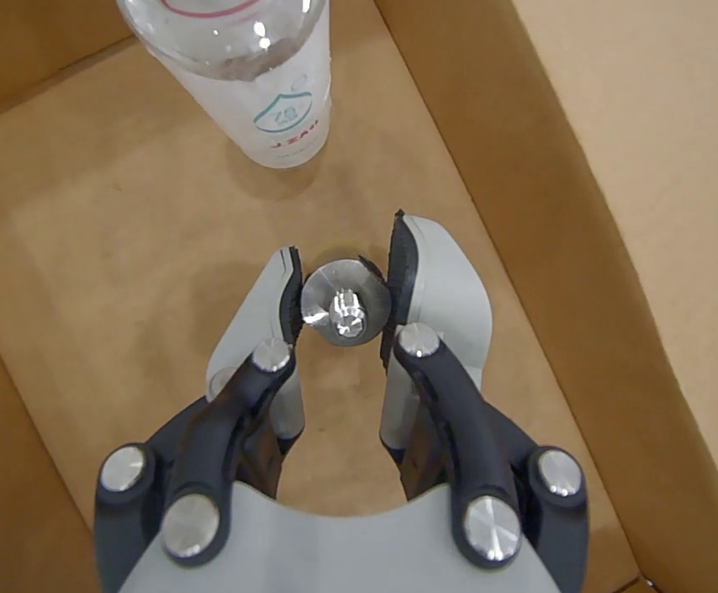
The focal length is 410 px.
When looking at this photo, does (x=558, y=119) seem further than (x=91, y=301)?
No

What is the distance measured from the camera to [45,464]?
166mm

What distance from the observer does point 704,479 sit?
118mm

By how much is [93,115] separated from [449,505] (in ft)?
0.613

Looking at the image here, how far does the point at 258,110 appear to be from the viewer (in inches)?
3.60

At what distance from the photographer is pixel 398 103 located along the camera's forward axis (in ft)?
0.529

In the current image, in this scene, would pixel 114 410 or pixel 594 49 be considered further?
pixel 114 410

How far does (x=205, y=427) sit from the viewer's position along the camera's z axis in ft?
0.248

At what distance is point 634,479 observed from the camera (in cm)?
15.5

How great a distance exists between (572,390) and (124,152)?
20.9 cm

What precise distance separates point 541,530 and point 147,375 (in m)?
0.155

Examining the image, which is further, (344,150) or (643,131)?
(344,150)

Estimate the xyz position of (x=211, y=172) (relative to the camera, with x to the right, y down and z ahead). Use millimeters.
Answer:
(-61, -51, 161)

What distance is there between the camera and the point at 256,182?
0.534 feet

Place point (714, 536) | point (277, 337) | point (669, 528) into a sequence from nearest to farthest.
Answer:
point (277, 337) → point (714, 536) → point (669, 528)

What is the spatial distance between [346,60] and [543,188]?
9.8 cm

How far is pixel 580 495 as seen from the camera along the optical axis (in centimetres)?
7.0

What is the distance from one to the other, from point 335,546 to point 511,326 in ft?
0.442

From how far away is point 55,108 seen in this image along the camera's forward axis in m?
0.156

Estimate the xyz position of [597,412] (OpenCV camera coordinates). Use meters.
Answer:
(0.092, 0.045, 0.158)

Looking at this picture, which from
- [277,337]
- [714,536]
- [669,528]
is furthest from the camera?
[669,528]

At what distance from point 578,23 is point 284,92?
88 mm

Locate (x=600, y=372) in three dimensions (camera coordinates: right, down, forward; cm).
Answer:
(8.5, 2.7, 14.3)
